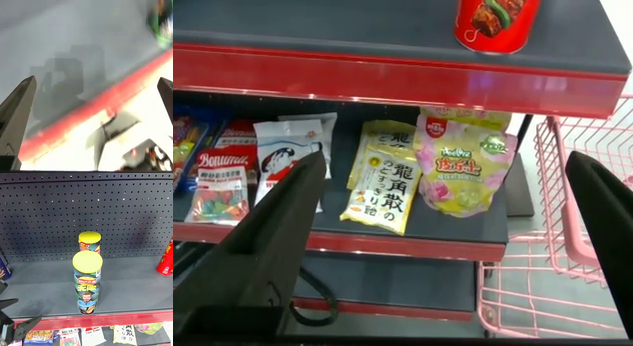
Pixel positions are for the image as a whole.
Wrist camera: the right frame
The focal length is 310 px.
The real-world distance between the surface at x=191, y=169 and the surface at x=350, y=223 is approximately 0.37 meters.
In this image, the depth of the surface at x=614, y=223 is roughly 0.09 meters.
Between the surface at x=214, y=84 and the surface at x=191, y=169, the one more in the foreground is the surface at x=214, y=84.
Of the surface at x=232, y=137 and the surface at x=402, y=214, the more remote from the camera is the surface at x=232, y=137.
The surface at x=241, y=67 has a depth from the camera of 0.35 meters.
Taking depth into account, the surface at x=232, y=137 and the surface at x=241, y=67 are 0.44 meters apart.
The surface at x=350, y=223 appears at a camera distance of 0.61 meters.
